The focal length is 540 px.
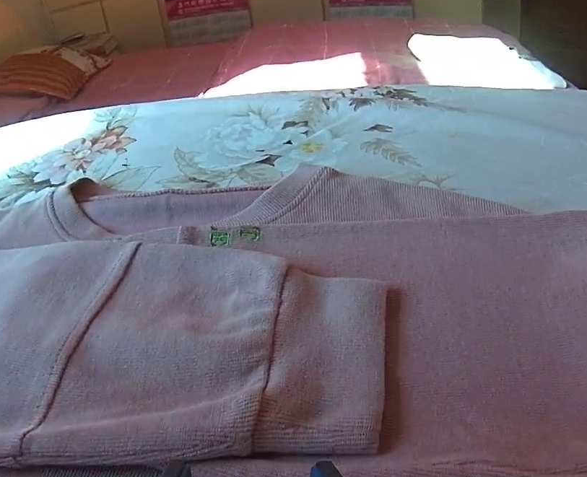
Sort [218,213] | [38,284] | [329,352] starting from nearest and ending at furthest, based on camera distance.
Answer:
[329,352]
[38,284]
[218,213]

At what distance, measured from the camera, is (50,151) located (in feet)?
1.545

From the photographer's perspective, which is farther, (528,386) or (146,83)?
(146,83)

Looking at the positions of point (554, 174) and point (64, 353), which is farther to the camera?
point (554, 174)

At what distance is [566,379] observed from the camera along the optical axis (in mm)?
203

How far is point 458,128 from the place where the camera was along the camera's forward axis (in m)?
0.413

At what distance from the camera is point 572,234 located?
27.5 centimetres

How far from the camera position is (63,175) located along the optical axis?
420 mm

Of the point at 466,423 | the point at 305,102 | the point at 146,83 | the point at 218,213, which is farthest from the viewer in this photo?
the point at 146,83

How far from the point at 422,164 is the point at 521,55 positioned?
1.272 metres

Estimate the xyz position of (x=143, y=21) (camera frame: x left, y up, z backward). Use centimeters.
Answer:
(67.0, 104.5, -232.5)

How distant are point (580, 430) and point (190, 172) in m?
0.307

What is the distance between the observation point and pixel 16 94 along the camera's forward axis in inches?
61.71

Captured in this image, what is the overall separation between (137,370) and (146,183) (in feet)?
0.651

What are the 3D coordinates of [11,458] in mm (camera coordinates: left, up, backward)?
(115, -86, -184)

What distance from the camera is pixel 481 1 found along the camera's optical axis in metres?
2.250

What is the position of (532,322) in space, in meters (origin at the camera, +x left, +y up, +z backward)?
(-0.111, -0.035, -0.231)

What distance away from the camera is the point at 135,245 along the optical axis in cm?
29.4

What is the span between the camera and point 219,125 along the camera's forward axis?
1.489ft

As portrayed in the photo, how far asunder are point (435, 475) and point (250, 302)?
11.7 cm

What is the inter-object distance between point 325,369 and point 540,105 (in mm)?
363

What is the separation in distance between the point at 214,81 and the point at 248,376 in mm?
1379

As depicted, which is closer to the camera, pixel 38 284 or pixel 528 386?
pixel 528 386
